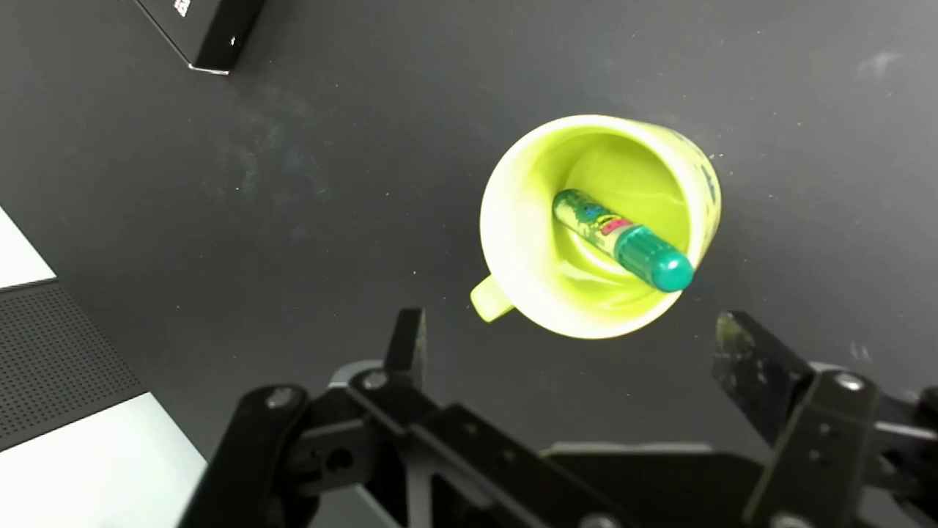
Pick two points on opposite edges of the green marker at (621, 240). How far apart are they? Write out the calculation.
Physical size ≈ 1.6 cm
Edge pixels: (610, 257), (634, 223)
Size in pixels = √((634 - 610)² + (257 - 223)²) = 42 px
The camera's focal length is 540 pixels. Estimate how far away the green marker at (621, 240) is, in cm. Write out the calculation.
Distance = focal length × physical size / size in pixels = 540 × 1.6 / 42 = 20.6 cm
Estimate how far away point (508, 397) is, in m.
0.359
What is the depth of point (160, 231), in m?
0.506
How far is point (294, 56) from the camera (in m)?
0.384
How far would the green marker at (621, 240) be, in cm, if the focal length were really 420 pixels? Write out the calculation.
Distance = focal length × physical size / size in pixels = 420 × 1.6 / 42 = 16.0 cm
